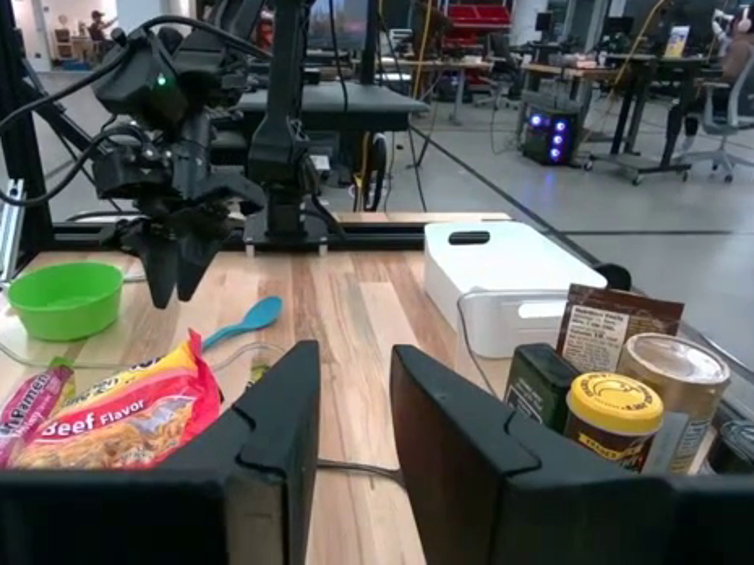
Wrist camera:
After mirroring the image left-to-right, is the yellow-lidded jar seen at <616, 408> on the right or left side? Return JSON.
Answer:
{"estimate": "left"}
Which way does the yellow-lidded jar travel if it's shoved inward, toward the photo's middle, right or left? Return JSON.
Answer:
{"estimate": "left"}
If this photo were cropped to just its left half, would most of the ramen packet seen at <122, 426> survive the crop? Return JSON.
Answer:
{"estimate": "yes"}
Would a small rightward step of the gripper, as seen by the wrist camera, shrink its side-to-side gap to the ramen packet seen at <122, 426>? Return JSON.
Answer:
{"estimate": "no"}
